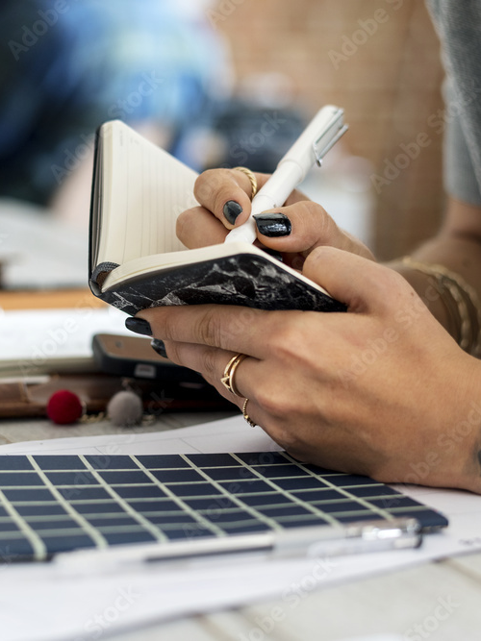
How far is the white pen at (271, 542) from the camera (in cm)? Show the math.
Edge pixels: (61, 568), (421, 531)
Real size across the line of sight: about 17.3 cm
Size in pixels = sqrt((421 - 61)^2 + (568 - 531)^2) = 362 px
Focal length: about 890 px
Distance from the camera = focal length * real size / size in pixels = 890 * 17.3 / 362 = 42.5 cm
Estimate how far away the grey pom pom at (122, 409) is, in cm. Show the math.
Edge pixels: (124, 390), (124, 427)
Real size across the line of sight: about 2.7 cm
Size in pixels = 427 - 390 = 37 px
Distance from the camera = focal length * real size / size in pixels = 890 * 2.7 / 37 = 64.9 cm
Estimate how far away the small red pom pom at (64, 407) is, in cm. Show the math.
Edge pixels: (46, 407), (83, 407)
Real size across the line of sight: about 2.7 cm
Size in pixels = 83 - 46 = 37 px
Distance from the camera = focal length * real size / size in pixels = 890 * 2.7 / 37 = 64.9 cm
